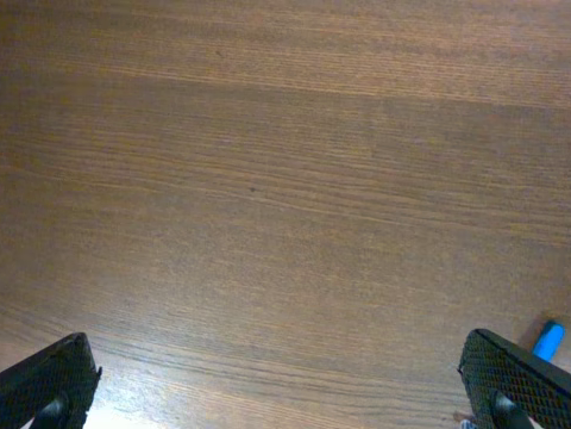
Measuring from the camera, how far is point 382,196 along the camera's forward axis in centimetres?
32.8

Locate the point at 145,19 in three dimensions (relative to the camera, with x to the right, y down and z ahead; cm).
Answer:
(-13.4, -18.6, 36.7)

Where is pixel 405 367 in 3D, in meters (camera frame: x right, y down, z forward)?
(0.101, 0.129, 0.325)

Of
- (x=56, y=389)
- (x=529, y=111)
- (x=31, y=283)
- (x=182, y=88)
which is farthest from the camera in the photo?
(x=31, y=283)

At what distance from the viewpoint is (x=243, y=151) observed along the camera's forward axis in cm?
35.0

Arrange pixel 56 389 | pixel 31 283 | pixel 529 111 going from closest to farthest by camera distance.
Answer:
pixel 56 389, pixel 529 111, pixel 31 283

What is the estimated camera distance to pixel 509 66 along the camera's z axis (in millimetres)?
310

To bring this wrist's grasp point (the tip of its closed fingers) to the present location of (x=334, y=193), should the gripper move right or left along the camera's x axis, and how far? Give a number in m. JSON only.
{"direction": "right", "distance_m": 0.044}

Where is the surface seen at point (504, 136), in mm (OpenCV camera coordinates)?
(177, -63, 311)

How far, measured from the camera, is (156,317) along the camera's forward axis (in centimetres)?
36.6

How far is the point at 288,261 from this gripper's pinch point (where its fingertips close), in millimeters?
248

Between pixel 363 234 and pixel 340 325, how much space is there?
0.082 meters

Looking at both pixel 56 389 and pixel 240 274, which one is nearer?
pixel 56 389

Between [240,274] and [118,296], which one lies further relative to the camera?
[118,296]

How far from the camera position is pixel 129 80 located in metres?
0.370

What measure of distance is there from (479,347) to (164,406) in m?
0.355

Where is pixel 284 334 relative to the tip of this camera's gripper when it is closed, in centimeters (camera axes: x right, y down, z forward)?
(0.1, 7.3, 24.9)

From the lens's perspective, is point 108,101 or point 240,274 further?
point 108,101

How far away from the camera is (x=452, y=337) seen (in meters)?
0.318

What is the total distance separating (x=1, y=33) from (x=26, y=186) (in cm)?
16.2

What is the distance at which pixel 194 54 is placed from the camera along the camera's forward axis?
0.358m

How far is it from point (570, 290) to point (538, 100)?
152mm

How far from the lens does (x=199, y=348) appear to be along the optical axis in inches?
14.12

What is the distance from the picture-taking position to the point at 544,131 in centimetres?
30.6

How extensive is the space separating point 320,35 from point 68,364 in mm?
326

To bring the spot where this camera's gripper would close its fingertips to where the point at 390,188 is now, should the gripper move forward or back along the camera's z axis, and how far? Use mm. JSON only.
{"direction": "forward", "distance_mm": 232}

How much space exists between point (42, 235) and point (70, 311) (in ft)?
0.271
